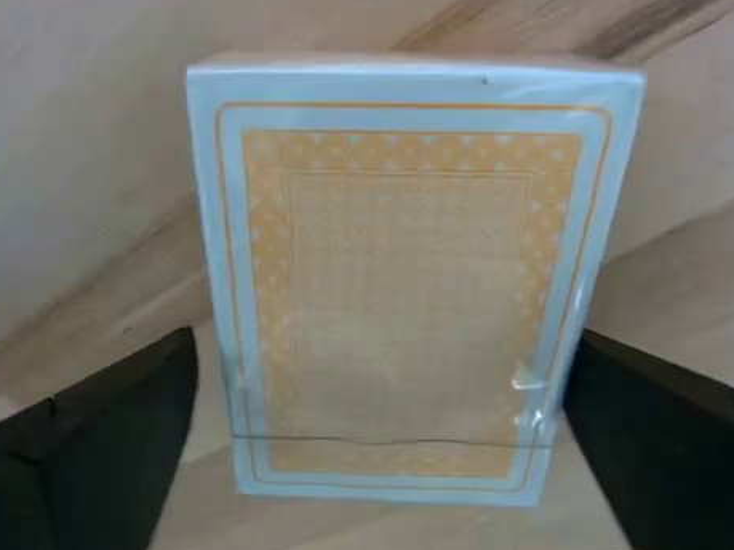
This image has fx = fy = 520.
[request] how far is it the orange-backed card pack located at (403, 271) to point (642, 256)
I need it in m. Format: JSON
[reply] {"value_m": 0.056}
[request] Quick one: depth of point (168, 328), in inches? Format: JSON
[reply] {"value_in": 4.7}
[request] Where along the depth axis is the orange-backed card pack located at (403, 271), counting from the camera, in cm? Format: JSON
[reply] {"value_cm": 8.5}
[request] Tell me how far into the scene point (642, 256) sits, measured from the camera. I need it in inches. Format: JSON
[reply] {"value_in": 4.3}
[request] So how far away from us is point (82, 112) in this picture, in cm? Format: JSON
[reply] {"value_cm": 9.4}
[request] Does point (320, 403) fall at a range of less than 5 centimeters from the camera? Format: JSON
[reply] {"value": false}
